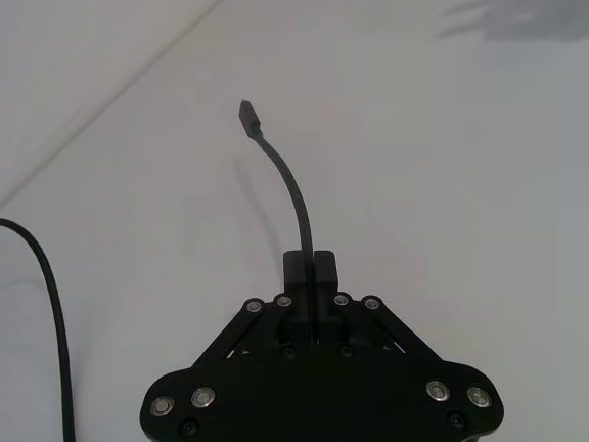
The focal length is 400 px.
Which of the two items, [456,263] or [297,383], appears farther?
[456,263]

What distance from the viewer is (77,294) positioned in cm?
25.1

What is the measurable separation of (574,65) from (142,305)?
273 mm

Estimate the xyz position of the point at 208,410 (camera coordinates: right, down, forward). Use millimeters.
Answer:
(-21, 47, 100)

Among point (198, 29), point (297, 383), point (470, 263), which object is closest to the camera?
point (297, 383)

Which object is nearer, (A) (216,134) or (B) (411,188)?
(B) (411,188)

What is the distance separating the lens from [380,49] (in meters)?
0.298

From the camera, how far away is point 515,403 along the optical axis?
5.63 inches

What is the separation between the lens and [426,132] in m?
0.228

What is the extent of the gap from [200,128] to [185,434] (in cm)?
27.1

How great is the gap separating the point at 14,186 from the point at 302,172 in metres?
0.322

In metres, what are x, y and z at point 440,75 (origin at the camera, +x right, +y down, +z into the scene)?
(0.093, -0.093, 0.254)

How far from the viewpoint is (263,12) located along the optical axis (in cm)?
42.7

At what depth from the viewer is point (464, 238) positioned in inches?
7.12

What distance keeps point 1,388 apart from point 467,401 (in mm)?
253

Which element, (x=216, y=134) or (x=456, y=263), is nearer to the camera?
(x=456, y=263)

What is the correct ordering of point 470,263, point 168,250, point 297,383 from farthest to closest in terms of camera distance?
point 168,250 > point 470,263 > point 297,383

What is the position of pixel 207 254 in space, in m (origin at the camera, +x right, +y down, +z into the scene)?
(-0.051, 0.019, 0.235)

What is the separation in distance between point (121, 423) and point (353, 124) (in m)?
0.208

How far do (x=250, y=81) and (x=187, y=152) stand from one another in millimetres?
88

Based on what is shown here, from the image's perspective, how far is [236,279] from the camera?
0.216m

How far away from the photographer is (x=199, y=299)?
21.4cm

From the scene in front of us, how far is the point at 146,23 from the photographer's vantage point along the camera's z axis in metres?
0.464
